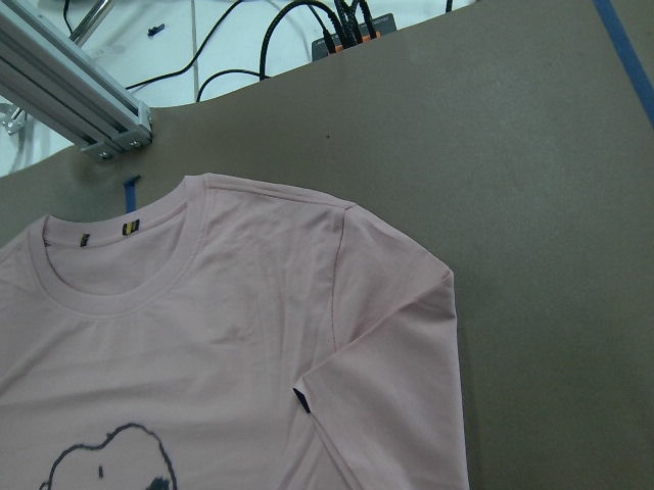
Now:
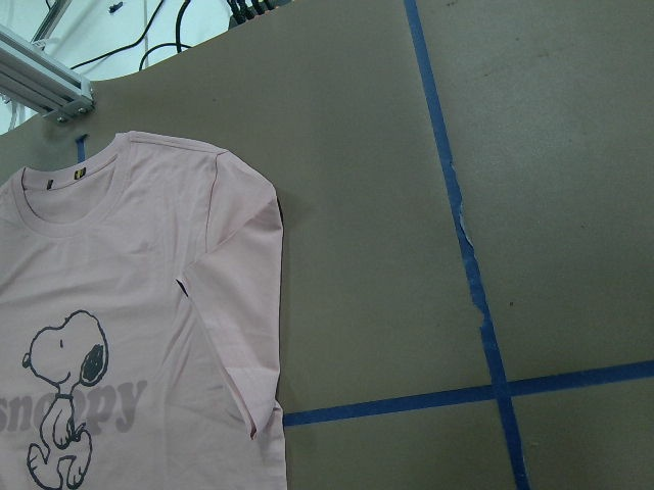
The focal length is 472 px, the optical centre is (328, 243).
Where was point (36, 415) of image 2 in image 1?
out of view
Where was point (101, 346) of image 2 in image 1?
[166, 481]
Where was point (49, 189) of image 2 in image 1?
[84, 246]
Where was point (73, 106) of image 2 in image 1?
[126, 138]
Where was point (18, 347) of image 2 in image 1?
[31, 473]
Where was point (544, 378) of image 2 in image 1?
out of view
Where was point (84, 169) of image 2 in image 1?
[137, 222]
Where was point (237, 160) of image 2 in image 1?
[373, 218]
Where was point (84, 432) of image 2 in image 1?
out of view
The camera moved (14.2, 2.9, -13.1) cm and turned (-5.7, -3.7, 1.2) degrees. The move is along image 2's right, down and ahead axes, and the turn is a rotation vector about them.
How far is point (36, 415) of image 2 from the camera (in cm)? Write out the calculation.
In image 1: out of view, so can't triangulate
Estimated depth ≈ 48.4 cm
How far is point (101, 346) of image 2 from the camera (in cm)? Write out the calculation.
In image 1: (166, 481)
Lens distortion: small
Corrected for the turn = (166, 481) rotated by (5.7, 3.7, -1.2) degrees = (210, 424)
Shift in x = 210 - 101 = 109 px
Pixels from centre = 210 - 328 = -118 px
Depth = (focal length · move right - pixels from centre · move ahead) / shift = (472 · 14.2 - (-118) · (-13.1)) / 109 = (6702.4 - 1545.8) / 109 = 5156.6 / 109 = 47.3 cm
